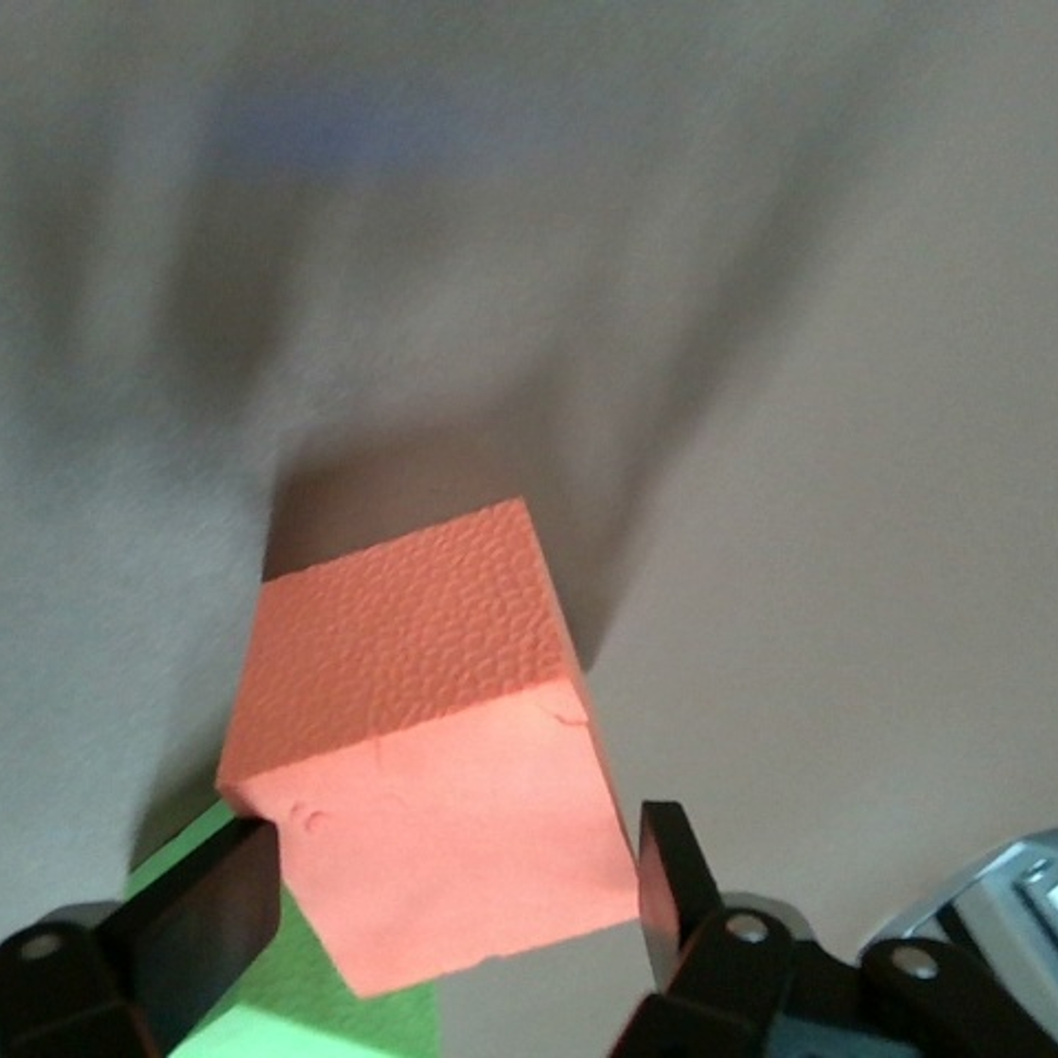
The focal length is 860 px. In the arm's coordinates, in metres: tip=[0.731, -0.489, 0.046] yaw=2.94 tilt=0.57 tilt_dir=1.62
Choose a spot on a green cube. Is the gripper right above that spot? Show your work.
Green cube: pixel (316, 992)
Going straight down, the gripper lands at: (458, 861)
Gap right in the picture ≈ -0.032 m
Gap up in the picture ≈ -0.032 m
Picture right, in the arm's axes = (cos(yaw), sin(yaw)) = (cos(2.94), sin(2.94)) = (-0.980, 0.200)
Picture up, in the arm's axes = (-sin(yaw), cos(yaw)) = (-0.200, -0.980)
Move = gap right × picture right + gap up × picture up = -0.032 × (-0.980, 0.200) + (-0.032) × (-0.200, -0.980) = (0.038, 0.025) m
Target = tip + move = (0.731, -0.489) + (0.038, 0.025) = (0.769, -0.464) m
Length of the move = √(0.038² + 0.025²) = 0.045 m
Lined up (within 0.02 m)? 0.045 ≥ 0.02, so no
